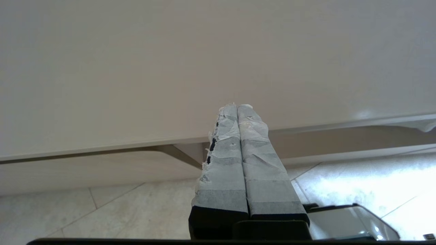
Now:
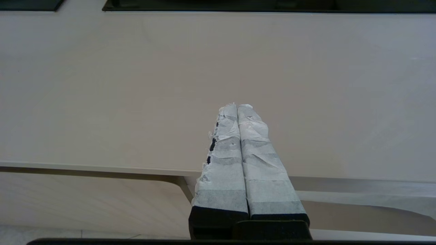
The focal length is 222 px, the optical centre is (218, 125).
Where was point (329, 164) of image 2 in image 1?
[325, 106]
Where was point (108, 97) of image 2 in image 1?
[49, 60]
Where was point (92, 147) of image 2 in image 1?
[45, 127]
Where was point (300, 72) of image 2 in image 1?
out of view
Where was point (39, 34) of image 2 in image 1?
out of view
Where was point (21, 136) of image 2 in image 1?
out of view
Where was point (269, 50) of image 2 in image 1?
out of view
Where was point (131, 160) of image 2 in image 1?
[95, 136]
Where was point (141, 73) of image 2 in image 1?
[83, 21]
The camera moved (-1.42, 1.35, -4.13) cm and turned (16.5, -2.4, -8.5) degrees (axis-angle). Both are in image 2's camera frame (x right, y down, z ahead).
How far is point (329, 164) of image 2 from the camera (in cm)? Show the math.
In image 1: (325, 106)
Lens distortion: small
Corrected for the turn = (325, 106) rotated by (-16.5, 2.4, 8.5) degrees = (337, 188)
Shift in y = 188 - 164 = 24 px
Pixels from centre = 188 - 125 = 63 px
Depth = (focal length * move down - pixels from centre * move ahead) / shift = (222 * 1.35 - 63 * (-4.13)) / 24 = (299.7 - (-260.19)) / 24 = 559.89 / 24 = 23.3 cm
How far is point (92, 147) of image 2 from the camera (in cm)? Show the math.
In image 1: (45, 127)
Lens distortion: small
Corrected for the turn = (45, 127) rotated by (-16.5, 2.4, 8.5) degrees = (52, 166)
Shift in x = 52 - 92 = -40 px
Pixels from centre = 52 - 218 = -166 px
Depth = (focal length * move right - pixels from centre * move ahead) / shift = (222 * (-1.42) - (-166) * (-4.13)) / (-40) = (-315.24 - 685.58) / (-40) = -1000.82 / (-40) = 25.0 cm
